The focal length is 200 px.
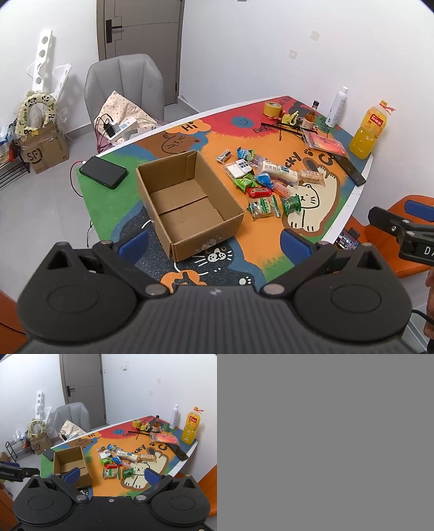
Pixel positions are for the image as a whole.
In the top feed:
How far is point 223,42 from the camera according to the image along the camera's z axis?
4.600ft

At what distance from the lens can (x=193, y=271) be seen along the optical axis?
39.4 cm

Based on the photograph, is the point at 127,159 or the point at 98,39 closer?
the point at 127,159

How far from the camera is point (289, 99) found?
1.088m

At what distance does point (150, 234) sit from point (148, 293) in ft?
1.350

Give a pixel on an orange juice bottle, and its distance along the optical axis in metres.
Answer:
(368,131), 0.681 metres

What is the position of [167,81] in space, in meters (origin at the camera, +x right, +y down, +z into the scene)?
(-0.549, -1.173, 2.107)

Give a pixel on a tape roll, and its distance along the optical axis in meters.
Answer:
(272, 107), 0.845 meters

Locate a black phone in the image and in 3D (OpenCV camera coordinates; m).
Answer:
[103,171], at (-0.329, -0.030, 0.532)

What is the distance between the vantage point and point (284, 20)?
0.912 meters

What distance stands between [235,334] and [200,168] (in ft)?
1.547

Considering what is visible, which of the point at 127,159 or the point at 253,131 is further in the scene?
the point at 253,131

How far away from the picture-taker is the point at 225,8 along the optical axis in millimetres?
1187

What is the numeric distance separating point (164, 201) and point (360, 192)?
2.262 feet

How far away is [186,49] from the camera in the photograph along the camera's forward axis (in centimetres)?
181.6

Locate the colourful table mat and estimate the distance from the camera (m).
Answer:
(258,245), 0.451 m

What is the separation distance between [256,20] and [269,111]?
832mm

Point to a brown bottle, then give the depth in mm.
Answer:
(310, 116), 800 mm

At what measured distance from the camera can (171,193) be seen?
0.514m

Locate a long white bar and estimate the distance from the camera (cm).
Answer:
(280, 170), 57.7 cm

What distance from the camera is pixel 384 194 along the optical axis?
2.749 ft

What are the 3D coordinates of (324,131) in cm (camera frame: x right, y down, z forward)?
(54.8, -25.4, 88.5)

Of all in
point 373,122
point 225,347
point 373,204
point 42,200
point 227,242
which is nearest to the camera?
point 225,347
